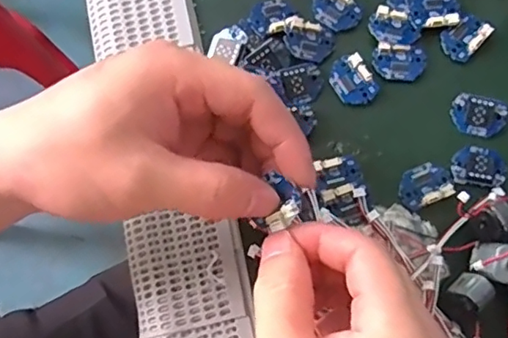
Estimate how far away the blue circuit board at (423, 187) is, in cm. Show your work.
Opposite edges: (398, 198), (450, 175)
Actual size: about 3.2 cm
Size in pixels = sqrt((450 - 398)^2 + (198 - 175)^2) = 57 px
Focal length: about 570 px
Distance = focal length * actual size / size in pixels = 570 * 3.2 / 57 = 32.0 cm
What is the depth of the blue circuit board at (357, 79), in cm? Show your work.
Opposite edges: (338, 59), (367, 104)
Actual size: about 3.2 cm
Size in pixels = sqrt((367 - 338)^2 + (104 - 59)^2) = 54 px
Distance = focal length * actual size / size in pixels = 570 * 3.2 / 54 = 33.8 cm
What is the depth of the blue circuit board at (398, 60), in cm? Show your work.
Opposite edges: (371, 62), (426, 62)
Actual size: about 3.2 cm
Size in pixels = 426 - 371 = 55 px
Distance = focal length * actual size / size in pixels = 570 * 3.2 / 55 = 33.2 cm
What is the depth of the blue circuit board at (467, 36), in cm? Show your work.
Opposite edges: (485, 21), (450, 60)
Actual size: about 3.0 cm
Size in pixels = sqrt((485 - 450)^2 + (60 - 21)^2) = 52 px
Distance = focal length * actual size / size in pixels = 570 * 3.0 / 52 = 32.9 cm
